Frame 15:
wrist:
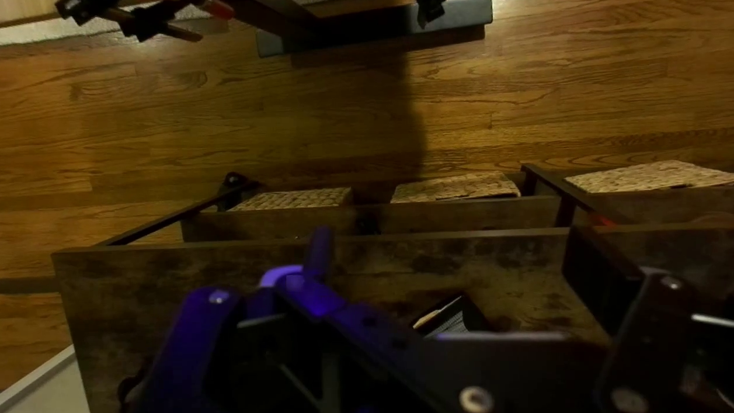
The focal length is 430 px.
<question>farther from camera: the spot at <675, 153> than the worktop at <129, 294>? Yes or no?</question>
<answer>yes</answer>
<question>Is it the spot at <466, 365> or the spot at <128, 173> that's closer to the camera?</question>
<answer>the spot at <466, 365></answer>
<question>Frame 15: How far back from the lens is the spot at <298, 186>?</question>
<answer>1.44 m</answer>
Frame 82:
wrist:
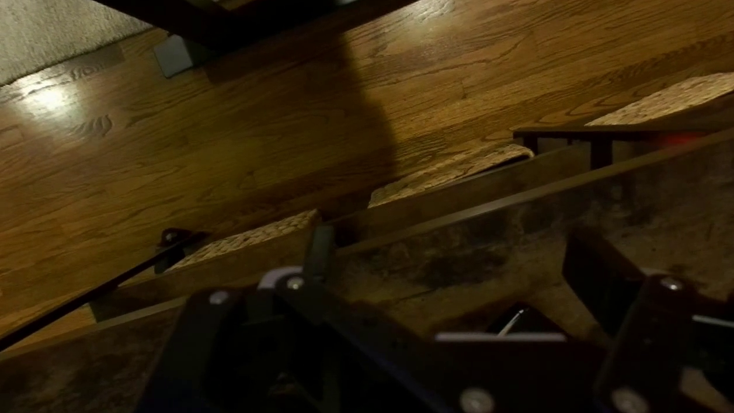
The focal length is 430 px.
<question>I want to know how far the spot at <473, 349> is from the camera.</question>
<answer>0.09 m</answer>
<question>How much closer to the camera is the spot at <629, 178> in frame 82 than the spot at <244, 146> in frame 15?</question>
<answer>1.10 m</answer>
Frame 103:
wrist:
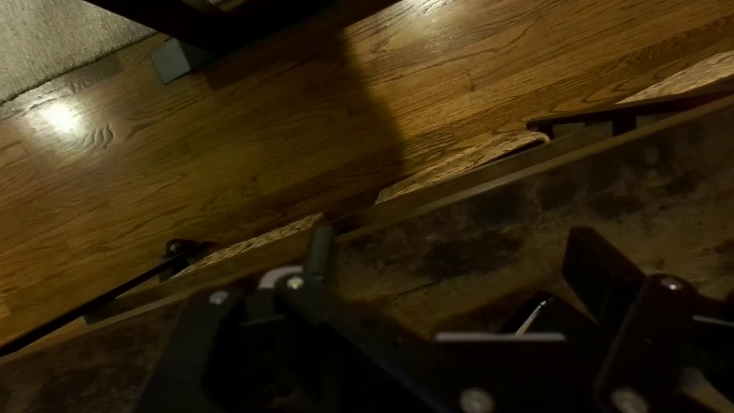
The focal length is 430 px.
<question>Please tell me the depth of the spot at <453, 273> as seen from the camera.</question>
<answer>0.30 m</answer>
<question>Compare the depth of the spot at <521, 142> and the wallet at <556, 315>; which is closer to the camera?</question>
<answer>the wallet at <556, 315></answer>
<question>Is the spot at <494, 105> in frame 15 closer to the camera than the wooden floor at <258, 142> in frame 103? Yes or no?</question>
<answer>no</answer>
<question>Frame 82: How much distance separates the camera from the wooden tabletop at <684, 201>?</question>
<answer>0.33 m</answer>
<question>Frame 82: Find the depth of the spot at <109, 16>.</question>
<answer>1.07 m</answer>
